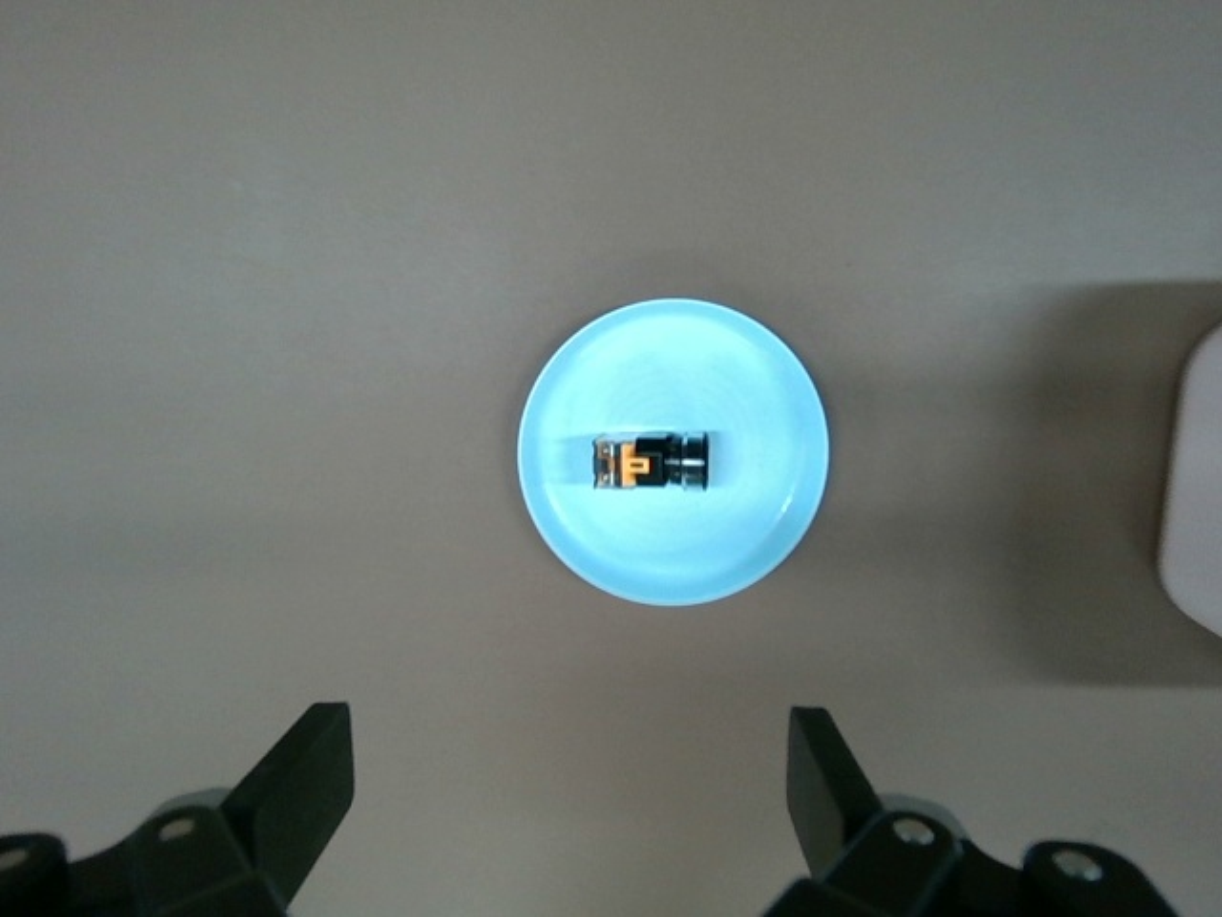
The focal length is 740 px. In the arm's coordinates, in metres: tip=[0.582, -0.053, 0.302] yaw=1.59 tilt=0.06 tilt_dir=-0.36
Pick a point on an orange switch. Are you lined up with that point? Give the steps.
Orange switch: pixel (650, 459)
Spot straight below the gripper: (610, 499)
Error right in the image: about 0.024 m
Error up in the image: about 0.029 m
Image right, in the arm's axes = (cos(yaw), sin(yaw)) = (cos(1.59), sin(1.59)) = (-0.019, 1.000)
Image up, in the arm's axes = (-sin(yaw), cos(yaw)) = (-1.000, -0.019)
Move = error right * image right + error up * image up = 0.024 * (-0.019, 1.000) + 0.029 * (-1.000, -0.019) = (-0.029, 0.023) m
Target = tip + move = (0.582, -0.053) + (-0.029, 0.023) = (0.553, -0.030) m
Distance to move = sqrt((-0.029)^2 + 0.023^2) = 0.037 m
Lined up (within 0.02 m)? 0.037 >= 0.02, so no
